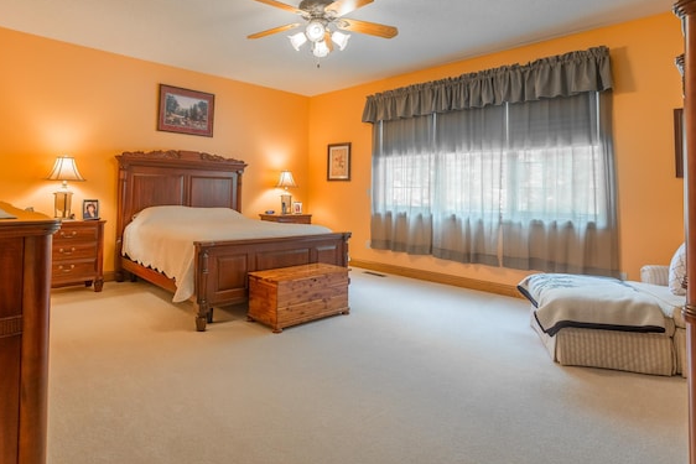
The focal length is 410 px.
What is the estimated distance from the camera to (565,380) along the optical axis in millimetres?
2403

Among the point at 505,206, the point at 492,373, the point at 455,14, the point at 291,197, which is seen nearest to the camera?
the point at 492,373

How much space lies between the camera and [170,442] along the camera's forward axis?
67.4 inches

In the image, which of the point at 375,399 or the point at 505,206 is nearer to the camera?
the point at 375,399

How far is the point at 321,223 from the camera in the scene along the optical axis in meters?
6.75

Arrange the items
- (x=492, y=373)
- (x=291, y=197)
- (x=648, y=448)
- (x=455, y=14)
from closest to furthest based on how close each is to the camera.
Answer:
(x=648, y=448)
(x=492, y=373)
(x=455, y=14)
(x=291, y=197)

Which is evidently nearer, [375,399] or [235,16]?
[375,399]

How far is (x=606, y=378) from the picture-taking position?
2446 mm

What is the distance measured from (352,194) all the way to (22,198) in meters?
4.01

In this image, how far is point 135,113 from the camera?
195 inches

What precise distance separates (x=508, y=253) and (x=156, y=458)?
387 centimetres

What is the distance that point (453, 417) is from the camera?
1.97 m

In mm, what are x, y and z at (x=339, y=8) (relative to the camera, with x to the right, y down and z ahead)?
(-61, -1663, 3040)

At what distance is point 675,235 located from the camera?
3.54 metres

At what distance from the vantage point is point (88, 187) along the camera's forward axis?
4647 mm

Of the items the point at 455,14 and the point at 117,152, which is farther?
the point at 117,152

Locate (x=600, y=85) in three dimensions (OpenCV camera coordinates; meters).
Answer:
(2.32, -1.34, 3.80)

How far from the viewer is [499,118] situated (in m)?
4.52

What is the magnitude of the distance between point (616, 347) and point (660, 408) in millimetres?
511

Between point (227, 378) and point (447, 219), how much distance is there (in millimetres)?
3401

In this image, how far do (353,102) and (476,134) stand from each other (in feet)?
7.06

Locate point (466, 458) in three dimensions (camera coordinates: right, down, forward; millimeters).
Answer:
(480, 921, 1657)

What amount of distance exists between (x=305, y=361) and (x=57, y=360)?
1.54m
